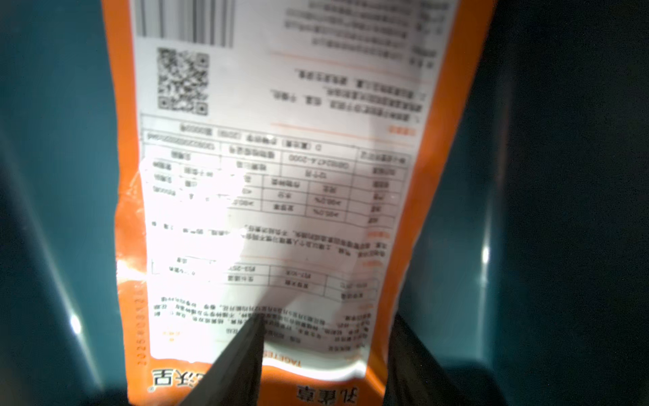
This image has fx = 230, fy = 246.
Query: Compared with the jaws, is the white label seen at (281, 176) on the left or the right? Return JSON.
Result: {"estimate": "left"}
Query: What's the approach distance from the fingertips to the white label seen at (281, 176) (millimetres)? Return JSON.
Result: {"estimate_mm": 5}
